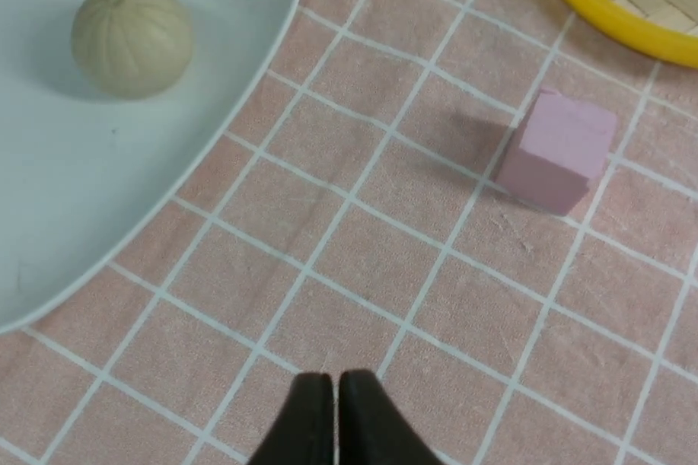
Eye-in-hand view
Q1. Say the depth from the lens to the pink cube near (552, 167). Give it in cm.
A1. 28.5 centimetres.

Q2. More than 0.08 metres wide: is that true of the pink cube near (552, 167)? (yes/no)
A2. No.

